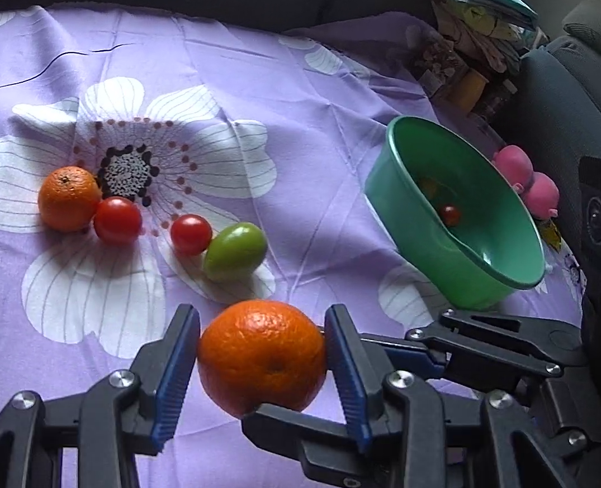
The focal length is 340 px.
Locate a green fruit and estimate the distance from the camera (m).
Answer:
[236, 252], 0.202 m

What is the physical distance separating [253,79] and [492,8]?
0.602 m

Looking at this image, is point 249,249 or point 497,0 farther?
point 497,0

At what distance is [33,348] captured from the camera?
126mm

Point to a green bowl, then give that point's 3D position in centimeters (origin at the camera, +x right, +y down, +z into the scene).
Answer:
(411, 210), at (8.0, -2.4, 23.7)

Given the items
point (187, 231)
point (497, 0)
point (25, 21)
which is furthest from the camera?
point (497, 0)

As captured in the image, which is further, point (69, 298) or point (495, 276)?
point (495, 276)

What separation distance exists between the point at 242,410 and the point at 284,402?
14 millimetres

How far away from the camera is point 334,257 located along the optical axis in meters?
0.244

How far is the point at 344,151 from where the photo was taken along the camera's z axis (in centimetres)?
35.0

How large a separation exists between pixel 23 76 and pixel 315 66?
1.306ft

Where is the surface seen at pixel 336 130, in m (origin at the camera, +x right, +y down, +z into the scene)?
(0.042, -0.125, 0.364)

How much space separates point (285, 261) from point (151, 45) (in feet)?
1.025

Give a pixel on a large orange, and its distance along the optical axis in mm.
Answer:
(261, 355), 99 mm

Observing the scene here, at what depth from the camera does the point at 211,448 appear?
141 mm

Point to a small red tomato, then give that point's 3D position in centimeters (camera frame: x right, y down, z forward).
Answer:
(450, 214), at (16.4, -3.1, 34.8)

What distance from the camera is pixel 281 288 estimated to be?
23.2 cm

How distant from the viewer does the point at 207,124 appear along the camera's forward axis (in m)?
0.252

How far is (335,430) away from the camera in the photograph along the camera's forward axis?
0.084 metres

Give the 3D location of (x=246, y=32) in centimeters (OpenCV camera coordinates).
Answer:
(-7.9, -33.5, 46.2)

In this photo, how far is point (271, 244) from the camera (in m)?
0.246
